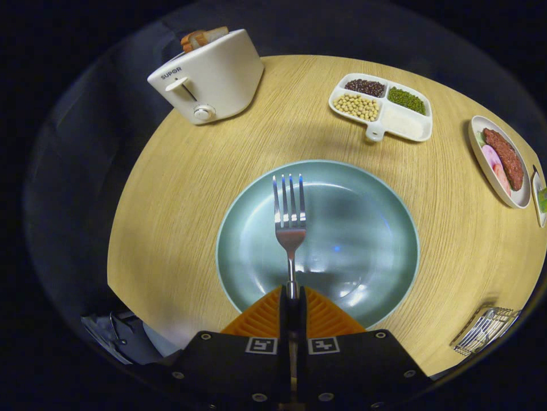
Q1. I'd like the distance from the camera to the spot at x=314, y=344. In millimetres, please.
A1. 57mm

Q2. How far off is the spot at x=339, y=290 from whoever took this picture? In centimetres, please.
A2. 17.5cm

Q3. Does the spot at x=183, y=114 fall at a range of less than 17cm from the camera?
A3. no

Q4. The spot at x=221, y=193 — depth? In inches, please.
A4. 10.2in

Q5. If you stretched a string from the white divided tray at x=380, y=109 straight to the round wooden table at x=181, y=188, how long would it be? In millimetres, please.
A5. 351mm

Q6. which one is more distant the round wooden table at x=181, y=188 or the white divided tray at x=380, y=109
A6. the round wooden table

